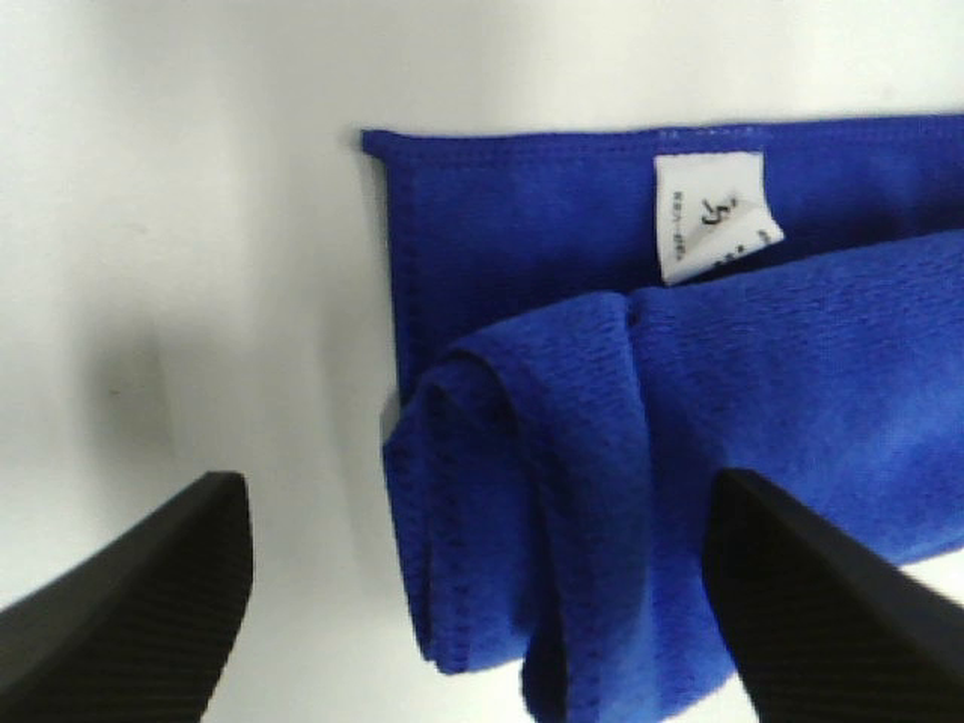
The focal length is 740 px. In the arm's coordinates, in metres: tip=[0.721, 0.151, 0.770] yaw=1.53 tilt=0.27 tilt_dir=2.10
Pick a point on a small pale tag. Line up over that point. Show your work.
Small pale tag: pixel (708, 219)
Spot straight below the gripper: (478, 524)
Error right in the image ≈ 0.061 m
Error up in the image ≈ 0.047 m
Image right, in the arm's axes = (cos(yaw), sin(yaw)) = (cos(1.53), sin(1.53)) = (0.041, 0.999)
Image up, in the arm's axes = (-sin(yaw), cos(yaw)) = (-0.999, 0.041)
Move = error right × image right + error up × image up = 0.061 × (0.041, 0.999) + 0.047 × (-0.999, 0.041) = (-0.044, 0.063) m
New position = tip + move = (0.721, 0.151) + (-0.044, 0.063) = (0.677, 0.214) m
Distance to move = √((-0.044)² + 0.063²) = 0.077 m
Lined up already (within 0.02 m)? 0.077 ≥ 0.02, so no
